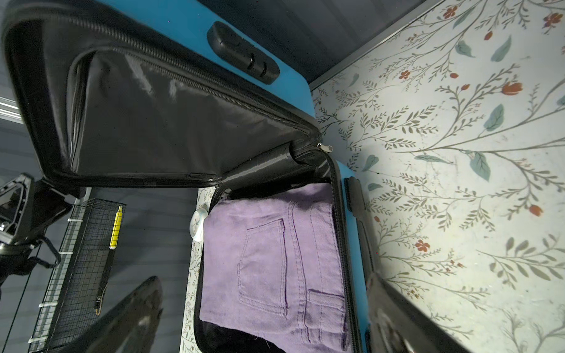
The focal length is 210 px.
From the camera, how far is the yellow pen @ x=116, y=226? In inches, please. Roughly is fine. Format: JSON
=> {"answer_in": 22}
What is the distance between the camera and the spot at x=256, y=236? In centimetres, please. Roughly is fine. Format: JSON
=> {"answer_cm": 39}
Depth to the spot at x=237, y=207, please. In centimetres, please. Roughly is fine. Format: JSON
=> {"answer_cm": 42}
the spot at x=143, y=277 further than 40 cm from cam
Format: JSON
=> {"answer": true}
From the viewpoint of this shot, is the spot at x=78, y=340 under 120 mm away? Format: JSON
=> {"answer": true}
